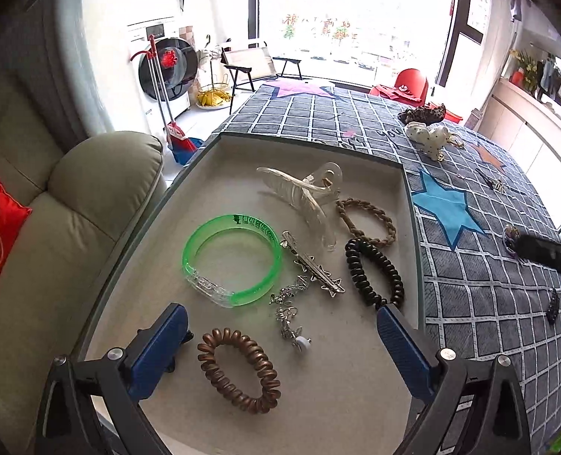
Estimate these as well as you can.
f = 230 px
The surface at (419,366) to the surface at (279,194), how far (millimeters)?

approximately 184 mm

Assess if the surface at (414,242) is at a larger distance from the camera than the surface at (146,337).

yes

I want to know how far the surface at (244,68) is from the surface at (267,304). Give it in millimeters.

approximately 1413 mm

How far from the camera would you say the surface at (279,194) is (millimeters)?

approximately 217 mm

